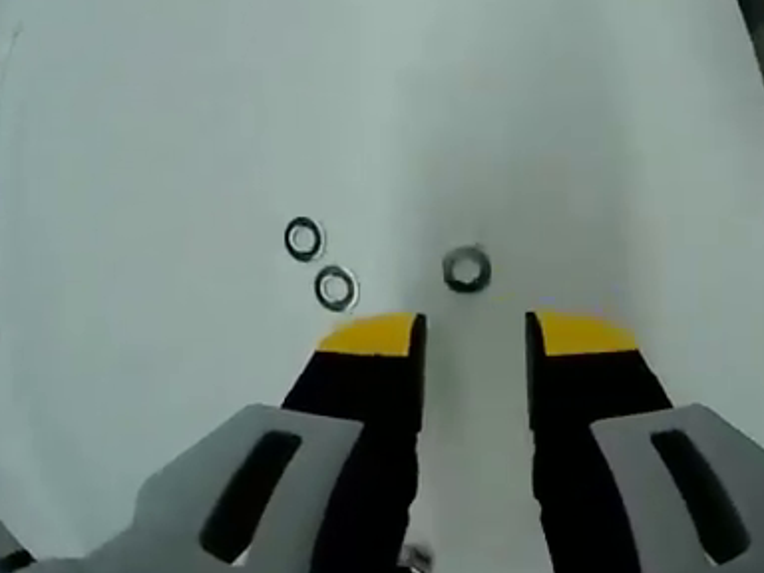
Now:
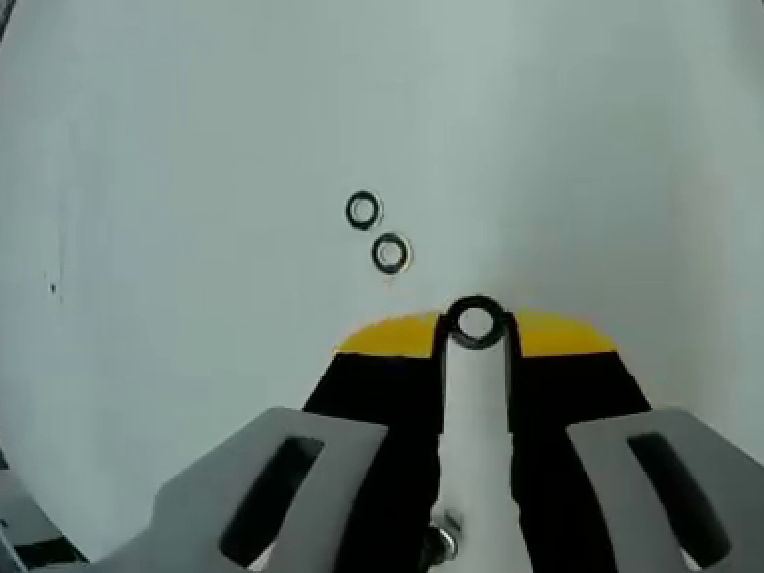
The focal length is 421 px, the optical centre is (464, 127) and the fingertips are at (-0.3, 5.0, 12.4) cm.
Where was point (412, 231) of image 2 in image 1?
[359, 266]
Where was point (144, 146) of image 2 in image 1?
[72, 149]
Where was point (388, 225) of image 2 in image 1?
[331, 257]
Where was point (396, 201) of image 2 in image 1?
[339, 230]
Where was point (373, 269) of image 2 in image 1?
[315, 305]
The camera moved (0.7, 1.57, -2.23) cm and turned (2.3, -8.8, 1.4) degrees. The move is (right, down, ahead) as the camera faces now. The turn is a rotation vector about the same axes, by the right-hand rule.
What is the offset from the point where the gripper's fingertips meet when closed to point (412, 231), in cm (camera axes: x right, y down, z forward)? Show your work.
In image 1: (359, 266)
Lens distortion: small
Corrected for the turn = (359, 266) rotated by (-2.3, 8.8, -1.4) degrees = (428, 283)
Parallax in y = 283 - 231 = 52 px
Pixels from centre = 283 - 127 = 156 px
Depth = (focal length * move down - pixels from centre * move ahead) / parallax = (421 * 1.57 - 156 * (-2.23)) / 52 = (660.97 - (-347.88)) / 52 = 1008.85 / 52 = 19.4 cm
Right of the camera = (x - centre x) * depth / focal length = (412 - 464) * 19.4 / 421 = -2.4 cm
Down from the camera = (y - centre y) * depth / focal length = (231 - 127) * 19.4 / 421 = 4.8 cm
From the fingertips = (right, down, depth) - fingertips = (-2.4, 4.8, 19.4) - (-0.3, 5.0, 12.4) = (-2.1, -0.2, 7.0) cm
Would closing now pinch that exact spot? no
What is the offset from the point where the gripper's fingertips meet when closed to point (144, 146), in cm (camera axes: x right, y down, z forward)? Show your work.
In image 1: (72, 149)
Lens distortion: too large to triangulate
Estimated depth ~ 24.3 cm
Right of the camera ~ -23.5 cm
Down from the camera ~ 1.3 cm
From the fingertips = (right, down, depth) - fingertips = (-23.5, 1.3, 24.3) - (-0.3, 5.0, 12.4) = (-23.2, -3.7, 11.9) cm
Would closing now pinch that exact spot? no
